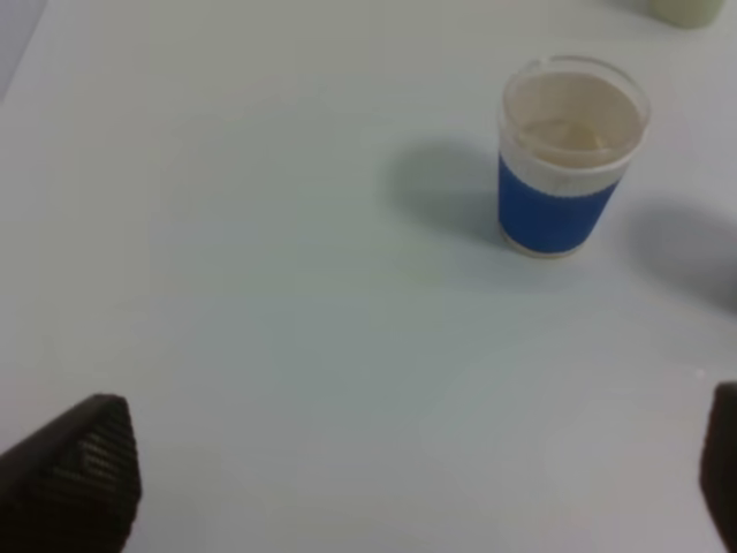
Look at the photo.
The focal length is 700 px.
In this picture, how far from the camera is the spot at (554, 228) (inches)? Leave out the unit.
14.5
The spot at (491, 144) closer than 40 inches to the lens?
Yes.
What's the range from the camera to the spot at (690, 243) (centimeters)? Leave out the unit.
40.1
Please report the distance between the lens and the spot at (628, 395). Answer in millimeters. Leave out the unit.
345
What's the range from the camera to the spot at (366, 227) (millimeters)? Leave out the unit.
414
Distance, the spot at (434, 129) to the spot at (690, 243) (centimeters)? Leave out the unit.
17.2
